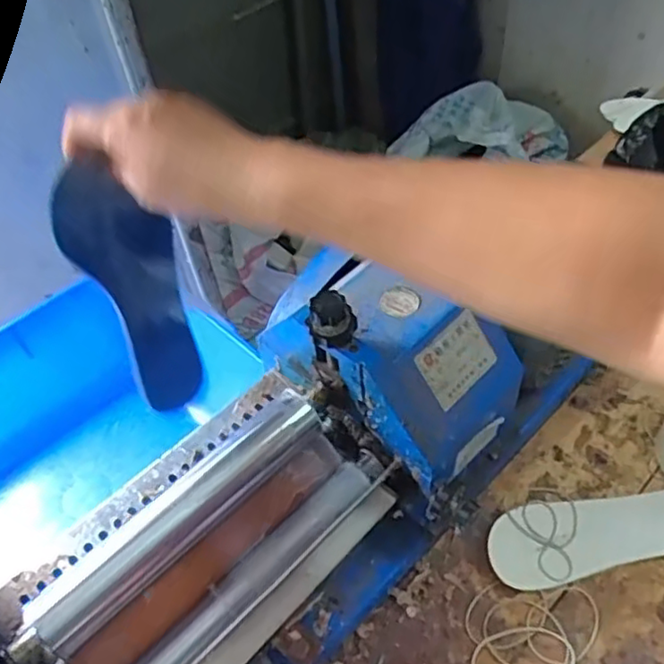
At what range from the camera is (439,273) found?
0.323 metres

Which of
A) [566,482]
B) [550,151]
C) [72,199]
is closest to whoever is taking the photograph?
[72,199]

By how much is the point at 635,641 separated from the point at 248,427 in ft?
1.318

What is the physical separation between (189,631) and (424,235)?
1.247 feet

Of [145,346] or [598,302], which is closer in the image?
[598,302]

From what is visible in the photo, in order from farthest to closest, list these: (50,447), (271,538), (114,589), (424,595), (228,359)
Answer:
1. (50,447)
2. (228,359)
3. (424,595)
4. (271,538)
5. (114,589)

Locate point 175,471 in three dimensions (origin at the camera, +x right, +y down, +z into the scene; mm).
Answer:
(-145, 129, 606)

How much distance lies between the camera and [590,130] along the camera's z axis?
1.647 m

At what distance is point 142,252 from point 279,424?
17.9 centimetres

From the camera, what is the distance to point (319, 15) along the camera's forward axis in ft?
5.354

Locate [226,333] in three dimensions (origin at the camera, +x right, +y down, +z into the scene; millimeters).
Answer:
(-162, 2, 1007)

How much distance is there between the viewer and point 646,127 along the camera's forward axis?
898mm

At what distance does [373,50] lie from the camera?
1.668 metres

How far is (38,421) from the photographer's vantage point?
1133mm

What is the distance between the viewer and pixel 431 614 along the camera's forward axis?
24.40 inches

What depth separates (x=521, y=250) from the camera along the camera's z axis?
29.8 centimetres

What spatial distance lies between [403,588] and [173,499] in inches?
10.16

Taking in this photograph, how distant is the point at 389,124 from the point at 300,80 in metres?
0.276

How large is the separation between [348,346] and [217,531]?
18.9 centimetres

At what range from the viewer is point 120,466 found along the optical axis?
1057 mm

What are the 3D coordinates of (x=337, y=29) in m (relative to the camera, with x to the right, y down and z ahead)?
(0.015, -0.785, 1.692)

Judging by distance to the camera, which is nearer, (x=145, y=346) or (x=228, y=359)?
(x=145, y=346)
